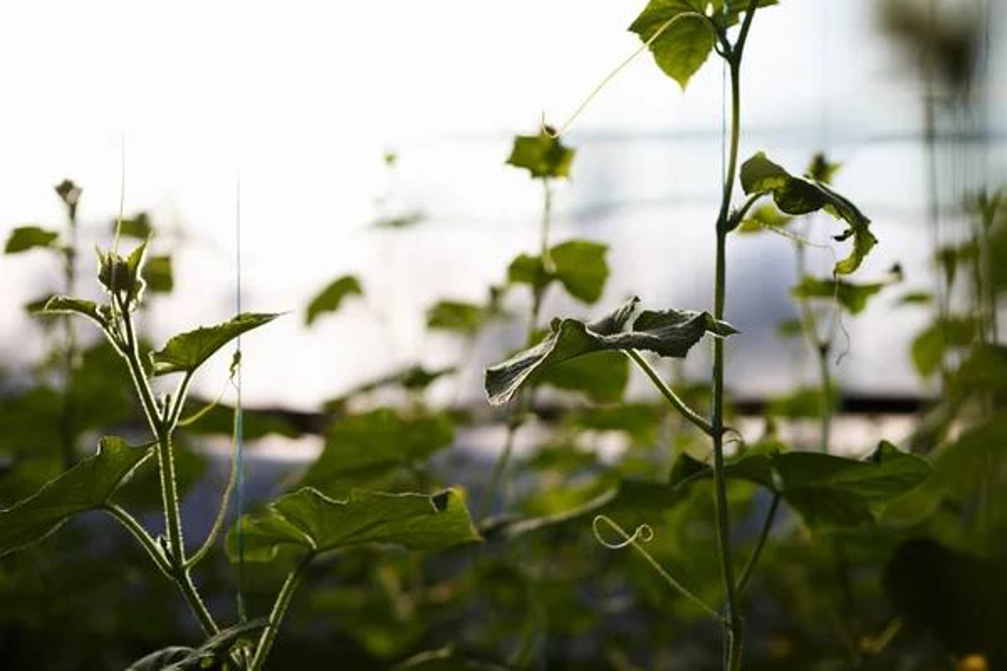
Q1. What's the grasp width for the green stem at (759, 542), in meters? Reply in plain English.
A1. To fit around the green stem at (759, 542), the fingers should spread 0.004 m.

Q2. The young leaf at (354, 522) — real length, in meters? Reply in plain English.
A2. The true length of the young leaf at (354, 522), not its pixel size, is 0.120 m.

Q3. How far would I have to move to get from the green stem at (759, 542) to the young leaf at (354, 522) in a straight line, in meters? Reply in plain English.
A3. The Euclidean distance from the green stem at (759, 542) to the young leaf at (354, 522) measures 0.200 m.

